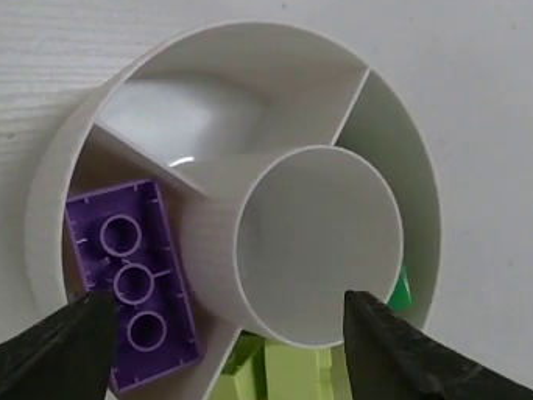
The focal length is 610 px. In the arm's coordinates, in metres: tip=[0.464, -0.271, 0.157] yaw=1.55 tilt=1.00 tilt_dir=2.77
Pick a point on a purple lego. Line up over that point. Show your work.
Purple lego: at (137, 284)
Spot straight below the gripper: (149, 290)
Error right in the image ≈ -0.003 m
Error up in the image ≈ 0.003 m
Image right, in the arm's axes = (cos(yaw), sin(yaw)) = (cos(1.55), sin(1.55)) = (0.021, 1.000)
Image up, in the arm's axes = (-sin(yaw), cos(yaw)) = (-1.000, 0.021)
Move = error right · image right + error up · image up = -0.003 · (0.021, 1.000) + 0.003 · (-1.000, 0.021) = (-0.003, -0.003) m
New position = tip + move = (0.464, -0.271) + (-0.003, -0.003) = (0.461, -0.274) m
Length of the move = √((-0.003)² + (-0.003)²) = 0.004 m
Lined up to begin with (within 0.02 m)? 0.004 < 0.02, so yes
